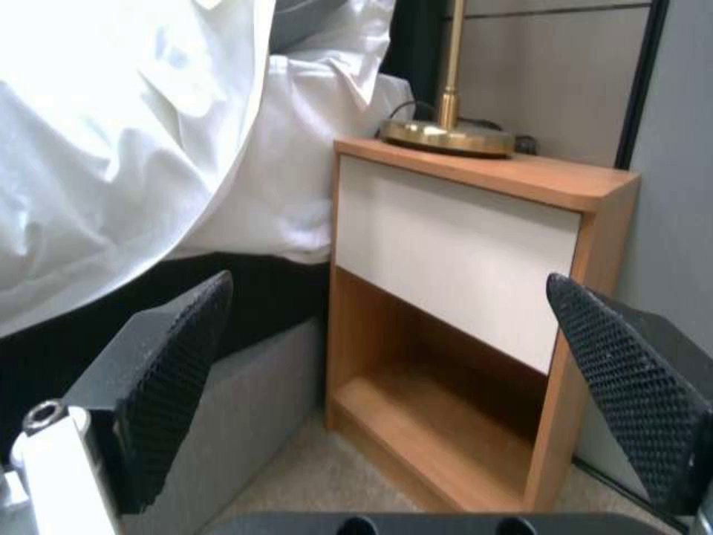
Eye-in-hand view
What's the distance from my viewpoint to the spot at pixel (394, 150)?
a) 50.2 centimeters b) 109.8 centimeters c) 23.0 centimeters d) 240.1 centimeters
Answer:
a
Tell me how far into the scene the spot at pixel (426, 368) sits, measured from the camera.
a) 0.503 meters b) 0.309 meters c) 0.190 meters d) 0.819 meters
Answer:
d
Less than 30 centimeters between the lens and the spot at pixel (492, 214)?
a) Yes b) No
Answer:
b
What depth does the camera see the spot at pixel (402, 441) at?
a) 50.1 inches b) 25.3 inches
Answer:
b
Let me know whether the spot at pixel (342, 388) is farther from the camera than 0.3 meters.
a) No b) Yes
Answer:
b
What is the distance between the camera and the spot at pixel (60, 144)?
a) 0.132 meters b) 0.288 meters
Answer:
b
